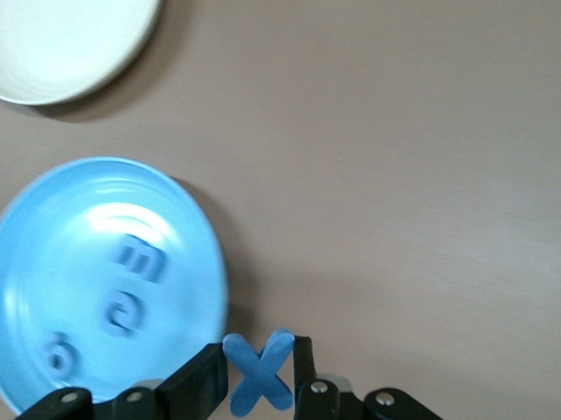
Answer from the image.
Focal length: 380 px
- the spot at (369,293) vs the blue cross-shaped letter at (263,371) nearer: The blue cross-shaped letter at (263,371).
